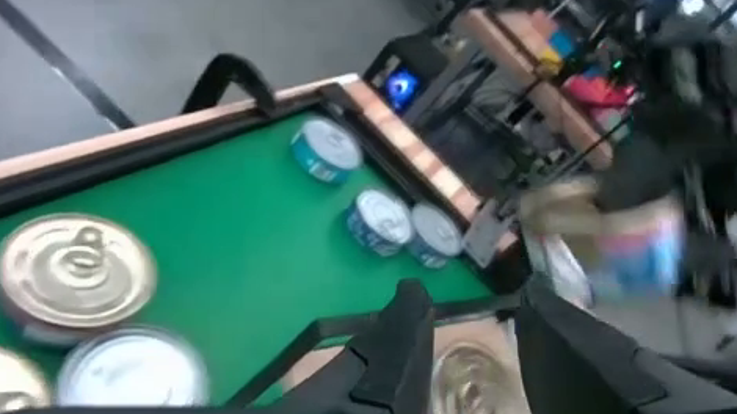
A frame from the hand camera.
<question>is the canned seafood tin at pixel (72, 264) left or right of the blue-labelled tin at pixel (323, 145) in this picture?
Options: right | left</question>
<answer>left</answer>
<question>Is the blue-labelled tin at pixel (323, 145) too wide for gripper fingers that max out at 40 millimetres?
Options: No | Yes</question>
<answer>Yes</answer>
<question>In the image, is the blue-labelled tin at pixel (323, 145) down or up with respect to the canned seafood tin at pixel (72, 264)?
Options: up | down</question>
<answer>up</answer>
